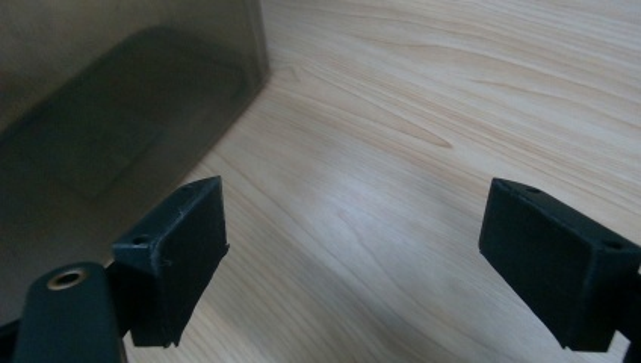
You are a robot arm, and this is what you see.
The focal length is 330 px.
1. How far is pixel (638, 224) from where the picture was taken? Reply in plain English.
In this image, the depth of pixel (638, 224) is roughly 0.128 meters.
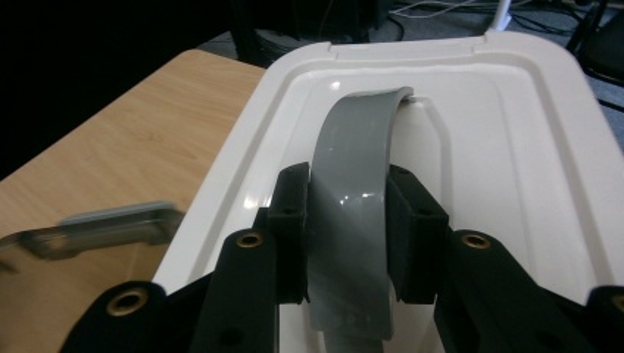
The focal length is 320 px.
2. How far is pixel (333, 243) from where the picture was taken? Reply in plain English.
In this image, the depth of pixel (333, 243) is roughly 0.087 meters.
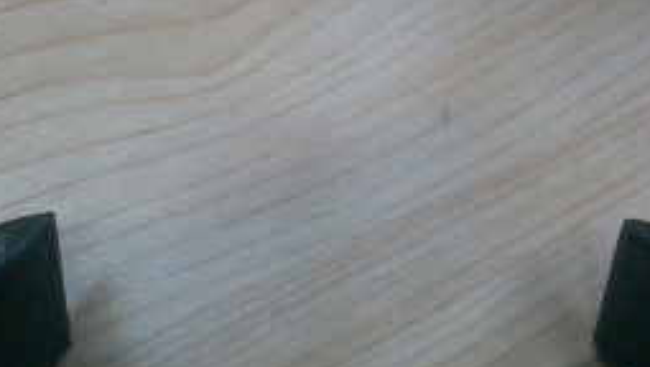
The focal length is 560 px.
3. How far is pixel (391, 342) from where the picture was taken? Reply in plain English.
In this image, the depth of pixel (391, 342) is roughly 0.097 meters.
